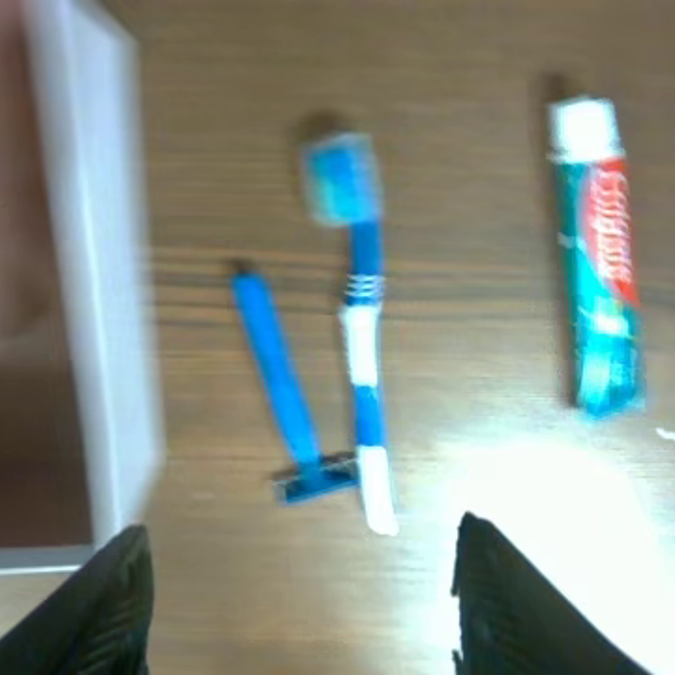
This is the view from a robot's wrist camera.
Using the gripper's own axes, the move from the fingertips to the blue-and-white toothbrush at column 338, row 158 is 2.3 cm right, 3.2 cm up and 19.4 cm forward.
The remaining forward travel before the fingers are even with the red-and-green toothpaste tube at column 589, row 152 is 19.3 cm.
Pointing the fingers straight at the red-and-green toothpaste tube at column 589, row 152 calls for a shift of 12.9 cm right and 3.5 cm up.
